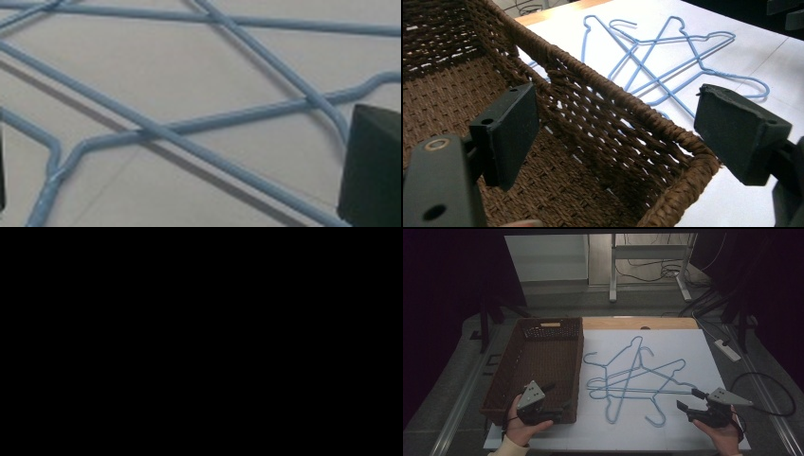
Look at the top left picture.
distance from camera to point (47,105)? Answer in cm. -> about 23.5 cm
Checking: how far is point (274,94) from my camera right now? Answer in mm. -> about 243 mm
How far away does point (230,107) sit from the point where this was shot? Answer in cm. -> about 23.7 cm
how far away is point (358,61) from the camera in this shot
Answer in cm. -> about 25.9 cm
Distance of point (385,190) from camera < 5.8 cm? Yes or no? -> no
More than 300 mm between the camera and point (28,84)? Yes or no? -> no
